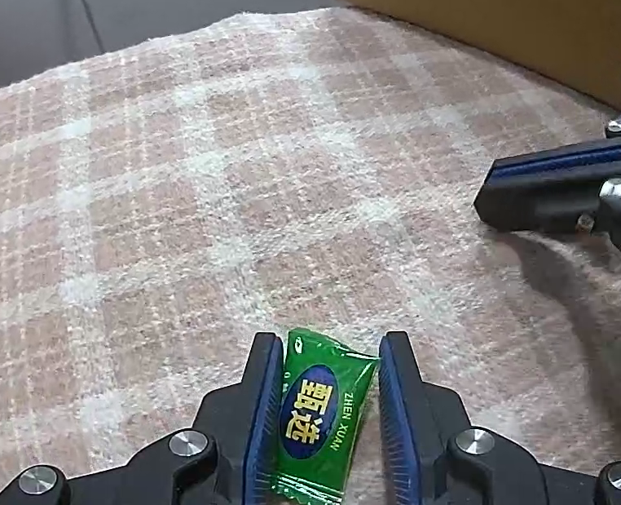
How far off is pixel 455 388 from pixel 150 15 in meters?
0.619

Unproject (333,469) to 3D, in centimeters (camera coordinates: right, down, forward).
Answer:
(0.5, 5.1, 11.1)

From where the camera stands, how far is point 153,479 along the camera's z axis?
0.070 meters

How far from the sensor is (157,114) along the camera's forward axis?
185 mm

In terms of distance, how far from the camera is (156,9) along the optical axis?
0.576m

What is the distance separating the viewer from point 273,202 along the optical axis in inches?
6.38

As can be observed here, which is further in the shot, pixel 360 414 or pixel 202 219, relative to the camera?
pixel 202 219

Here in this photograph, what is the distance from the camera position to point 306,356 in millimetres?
122

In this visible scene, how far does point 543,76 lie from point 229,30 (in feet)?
0.498

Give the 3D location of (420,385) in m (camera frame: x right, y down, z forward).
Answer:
(0.022, 0.027, 0.097)

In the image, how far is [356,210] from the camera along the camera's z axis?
16.2 cm

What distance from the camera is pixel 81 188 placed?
163 millimetres

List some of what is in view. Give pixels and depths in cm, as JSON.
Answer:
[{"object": "green candy packet", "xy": [316, 423], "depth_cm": 11.3}, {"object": "pink plaid blanket", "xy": [146, 183], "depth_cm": 16.5}]

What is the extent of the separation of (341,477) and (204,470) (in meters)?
0.046

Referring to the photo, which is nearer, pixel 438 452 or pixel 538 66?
pixel 438 452

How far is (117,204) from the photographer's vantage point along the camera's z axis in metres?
0.159

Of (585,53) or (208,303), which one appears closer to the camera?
(208,303)

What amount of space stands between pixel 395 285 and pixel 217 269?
5.3cm
